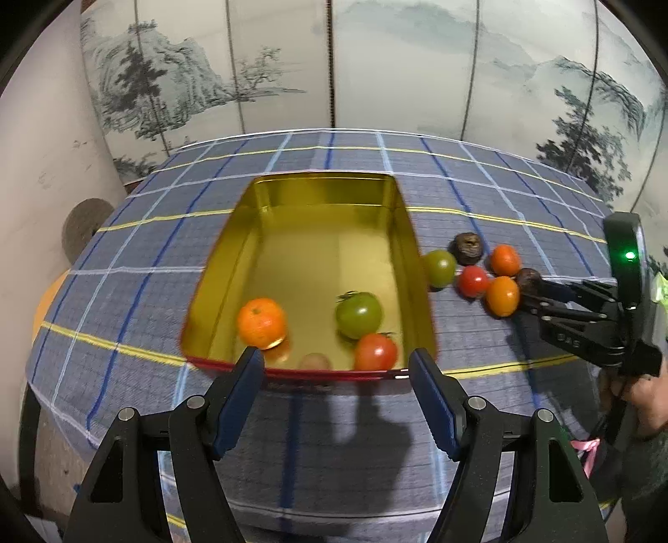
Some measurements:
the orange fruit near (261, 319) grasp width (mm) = 37
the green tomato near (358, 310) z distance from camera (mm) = 188
